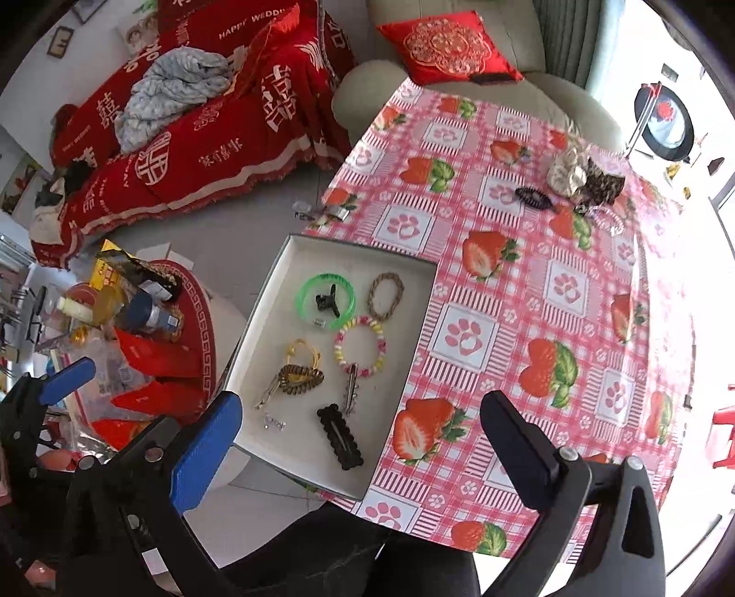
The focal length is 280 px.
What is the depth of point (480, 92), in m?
0.619
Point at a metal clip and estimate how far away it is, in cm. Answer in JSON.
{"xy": [350, 394], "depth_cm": 31.8}
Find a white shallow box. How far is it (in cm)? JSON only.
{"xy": [299, 450], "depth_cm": 31.3}
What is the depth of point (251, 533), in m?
0.758
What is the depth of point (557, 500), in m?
0.050
